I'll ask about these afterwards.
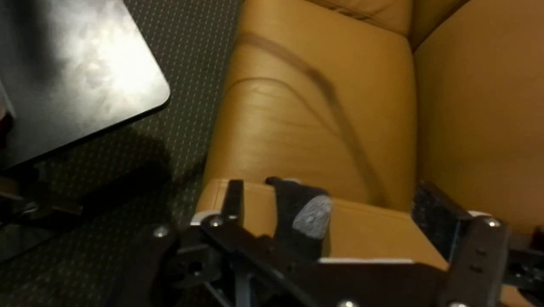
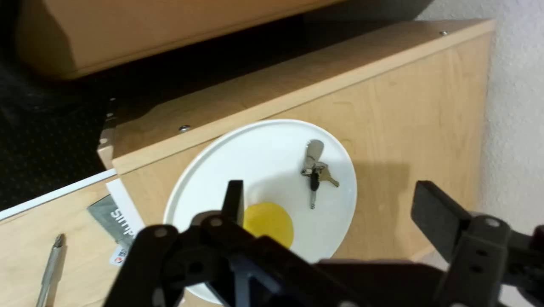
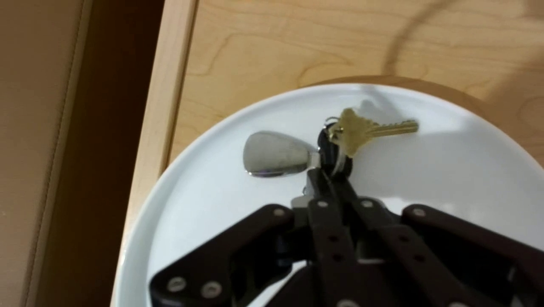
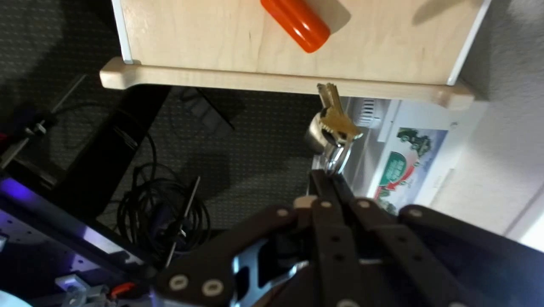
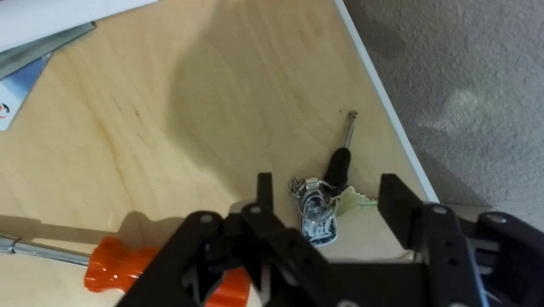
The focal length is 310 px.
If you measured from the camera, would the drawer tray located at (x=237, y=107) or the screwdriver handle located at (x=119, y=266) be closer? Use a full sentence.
In this photo, of the drawer tray located at (x=237, y=107) and the screwdriver handle located at (x=119, y=266), the one closer to the camera is the screwdriver handle.
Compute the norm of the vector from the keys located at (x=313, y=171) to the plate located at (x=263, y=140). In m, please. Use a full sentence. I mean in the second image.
Measured point to point, the keys located at (x=313, y=171) and the plate located at (x=263, y=140) are 0.082 metres apart.
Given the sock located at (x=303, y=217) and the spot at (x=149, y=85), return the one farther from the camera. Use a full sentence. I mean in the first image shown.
Ranking the sock located at (x=303, y=217) and the spot at (x=149, y=85) by depth, the farther comes out as the spot at (x=149, y=85).
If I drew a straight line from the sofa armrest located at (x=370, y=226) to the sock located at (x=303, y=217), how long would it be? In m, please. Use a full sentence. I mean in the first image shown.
The segment joining the sofa armrest located at (x=370, y=226) and the sock located at (x=303, y=217) has a length of 0.126 metres.
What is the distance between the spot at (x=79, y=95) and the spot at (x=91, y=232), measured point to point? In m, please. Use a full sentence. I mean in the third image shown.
From the spot at (x=79, y=95) to the spot at (x=91, y=232) it is 0.120 metres.
